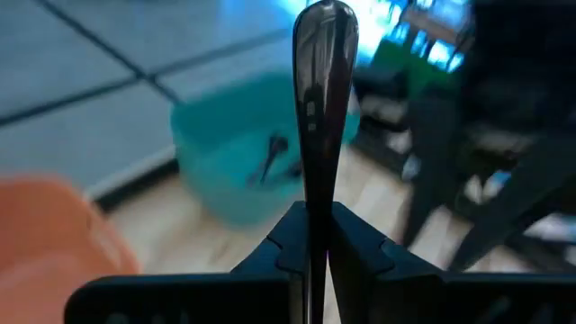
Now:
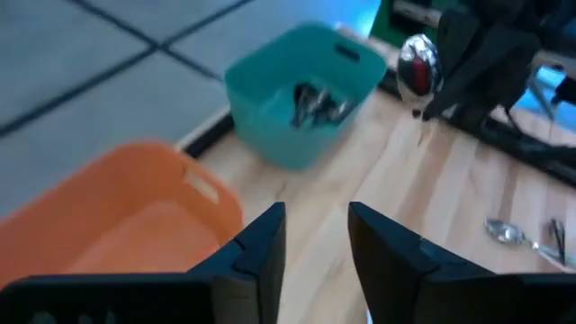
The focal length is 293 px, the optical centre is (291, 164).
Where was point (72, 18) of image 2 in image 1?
[61, 38]
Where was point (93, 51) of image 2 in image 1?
[73, 72]
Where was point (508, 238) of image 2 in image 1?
out of view
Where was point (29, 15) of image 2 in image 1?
[15, 29]
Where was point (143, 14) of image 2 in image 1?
[135, 45]
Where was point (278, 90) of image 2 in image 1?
[241, 139]
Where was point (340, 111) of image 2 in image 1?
hidden
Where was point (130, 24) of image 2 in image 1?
[120, 52]
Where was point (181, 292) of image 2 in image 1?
on the gripper
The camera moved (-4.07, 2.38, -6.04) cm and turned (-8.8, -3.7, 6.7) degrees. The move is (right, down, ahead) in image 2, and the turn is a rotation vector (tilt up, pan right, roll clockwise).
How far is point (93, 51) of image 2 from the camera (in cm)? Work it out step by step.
In image 1: (73, 72)
Lens distortion: small
With the camera's turn undone = (73, 72) rotated by (8.8, 3.7, -6.7) degrees = (79, 51)
Shift in x = 79 - 93 = -14 px
Pixels from centre = 79 - 291 = -212 px
Depth = (focal length · move right - pixels from centre · move ahead) / shift = (293 · (-4.07) - (-212) · (-6.04)) / (-14) = (-1192.51 - 1280.48) / (-14) = -2472.99 / (-14) = 176.6 cm
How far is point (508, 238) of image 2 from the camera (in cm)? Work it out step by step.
In image 1: out of view, so can't triangulate
Estimated depth ≈ 46.9 cm
